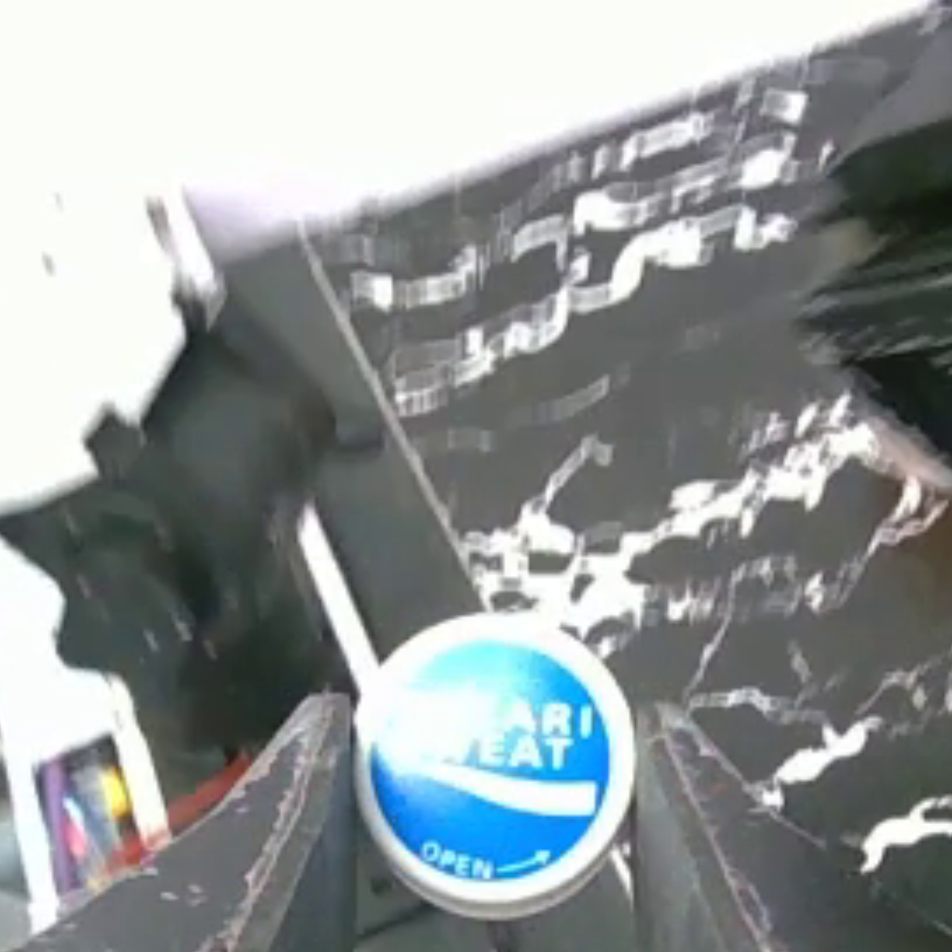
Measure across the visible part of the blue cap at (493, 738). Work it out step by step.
Real size ≈ 3.0 cm
Opposite edges: (493, 614), (493, 918)
Apparent size = 918 - 614 = 304 px
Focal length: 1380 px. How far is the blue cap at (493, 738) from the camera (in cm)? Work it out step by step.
Distance from the camera = focal length · real size / apparent size = 1380 · 3.0 / 304 = 13.6 cm
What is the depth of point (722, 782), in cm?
11.8
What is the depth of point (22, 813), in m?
0.451
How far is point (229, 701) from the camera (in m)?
0.402
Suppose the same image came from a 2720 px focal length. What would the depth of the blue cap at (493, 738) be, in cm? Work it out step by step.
Distance from the camera = focal length · real size / apparent size = 2720 · 3.0 / 304 = 26.8 cm
